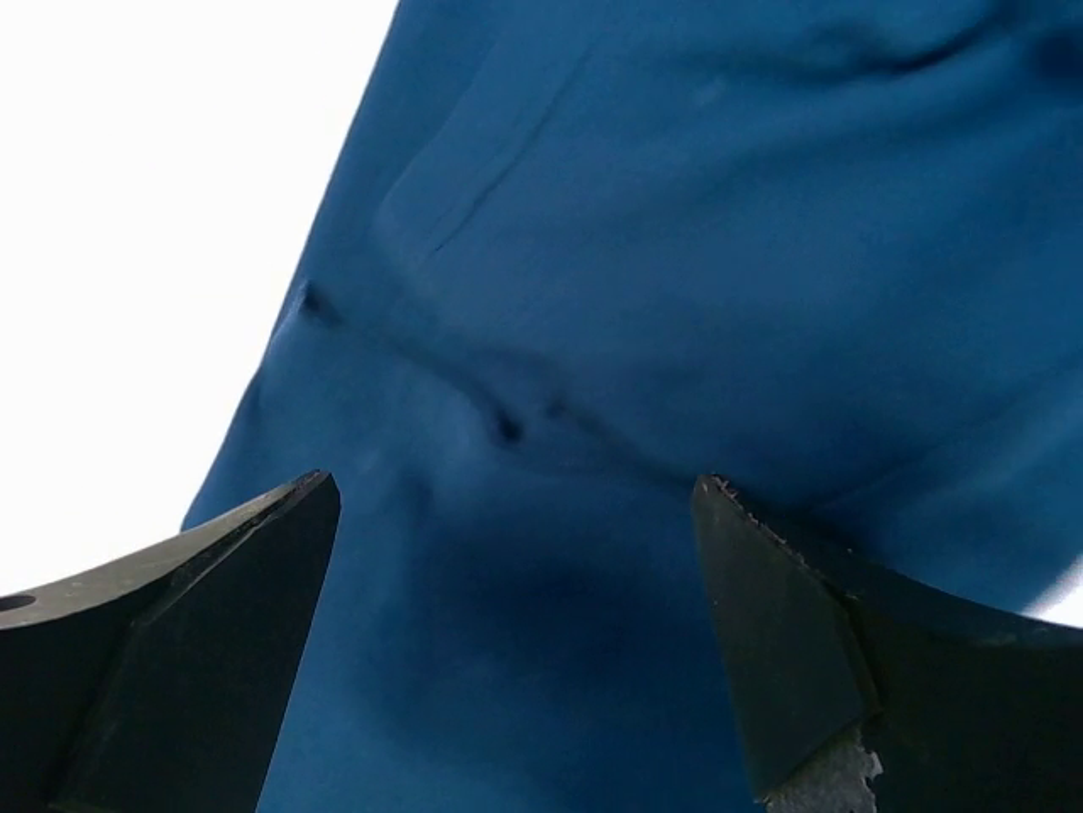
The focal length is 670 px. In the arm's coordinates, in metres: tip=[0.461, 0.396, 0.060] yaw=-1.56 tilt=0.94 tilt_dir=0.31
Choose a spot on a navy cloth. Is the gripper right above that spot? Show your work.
Navy cloth: at (637, 246)
Where the gripper would land: (548, 481)
Gap right in the picture: about 0.022 m
Gap up in the picture: about 0.058 m
Picture right, in the arm's axes = (cos(yaw), sin(yaw)) = (cos(-1.56), sin(-1.56)) = (0.011, -1.000)
Picture up, in the arm's axes = (-sin(yaw), cos(yaw)) = (1.000, 0.011)
Move = gap right * picture right + gap up * picture up = 0.022 * (0.011, -1.000) + 0.058 * (1.000, 0.011) = (0.058, -0.021) m
Target = tip + move = (0.461, 0.396) + (0.058, -0.021) = (0.519, 0.375) m
Distance to move = sqrt(0.058^2 + (-0.021)^2) = 0.062 m
Lined up (within 0.02 m)? 0.062 >= 0.02, so no
